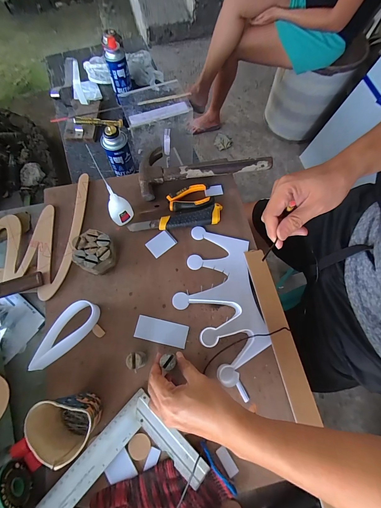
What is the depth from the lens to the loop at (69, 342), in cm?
42.0
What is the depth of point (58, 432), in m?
0.322
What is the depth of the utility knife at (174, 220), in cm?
50.7
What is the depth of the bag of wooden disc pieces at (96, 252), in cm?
46.6
